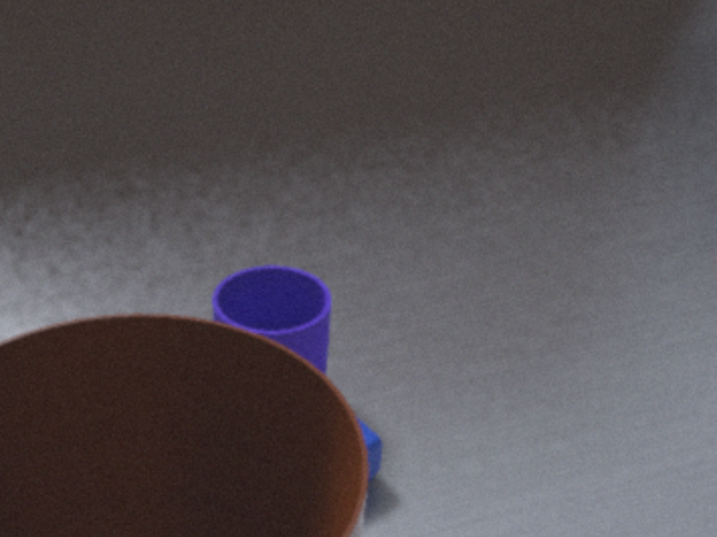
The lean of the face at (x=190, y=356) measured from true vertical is 4 deg.
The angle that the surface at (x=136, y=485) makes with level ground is 72 deg.
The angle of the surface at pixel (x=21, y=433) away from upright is 9 deg.
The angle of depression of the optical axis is 33 deg.
